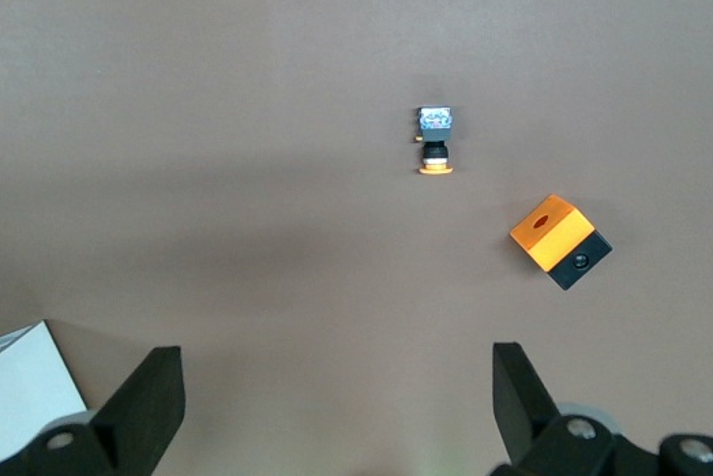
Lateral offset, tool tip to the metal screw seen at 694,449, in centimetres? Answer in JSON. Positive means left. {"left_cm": -6.8}
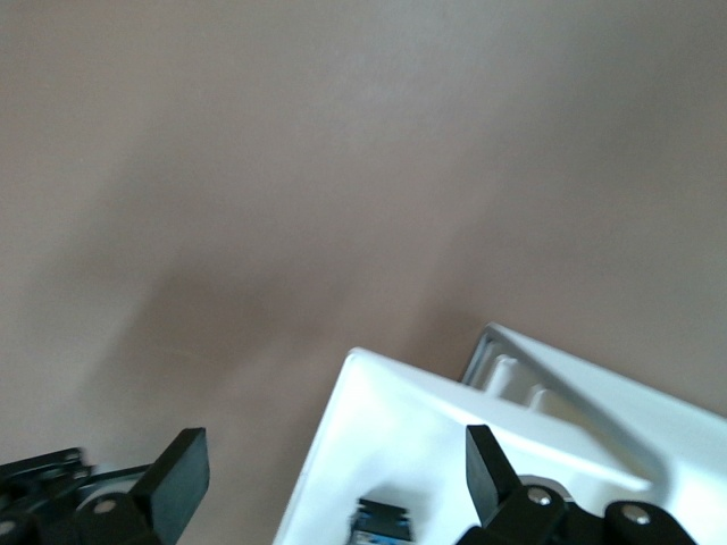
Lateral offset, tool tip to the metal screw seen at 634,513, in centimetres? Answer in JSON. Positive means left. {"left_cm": -6.8}
